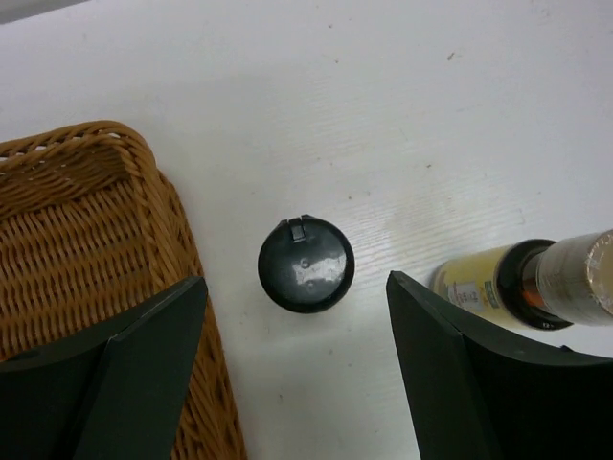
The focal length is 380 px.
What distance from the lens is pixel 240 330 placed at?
25.7cm

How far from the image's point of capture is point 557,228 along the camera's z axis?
25.7 cm

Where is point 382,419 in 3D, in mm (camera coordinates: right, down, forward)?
(48, 119, 241)

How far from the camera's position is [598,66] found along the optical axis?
27.8 cm

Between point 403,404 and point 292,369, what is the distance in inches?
2.96

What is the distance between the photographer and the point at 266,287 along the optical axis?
0.521ft

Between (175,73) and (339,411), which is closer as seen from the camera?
(339,411)

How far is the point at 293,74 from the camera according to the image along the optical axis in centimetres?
29.3

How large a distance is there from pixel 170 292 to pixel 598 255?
0.127 metres

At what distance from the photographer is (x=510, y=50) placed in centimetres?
28.6

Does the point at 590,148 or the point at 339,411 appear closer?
the point at 339,411

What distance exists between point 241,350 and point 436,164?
0.189 m

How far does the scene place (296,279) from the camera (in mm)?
157

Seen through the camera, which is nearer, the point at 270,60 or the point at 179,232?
the point at 179,232

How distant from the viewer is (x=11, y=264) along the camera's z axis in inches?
10.56

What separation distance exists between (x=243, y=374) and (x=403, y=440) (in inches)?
4.38

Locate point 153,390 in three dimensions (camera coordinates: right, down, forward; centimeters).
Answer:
(-4.1, 4.2, 9.9)

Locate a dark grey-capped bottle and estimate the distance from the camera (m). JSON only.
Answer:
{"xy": [306, 265], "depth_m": 0.158}
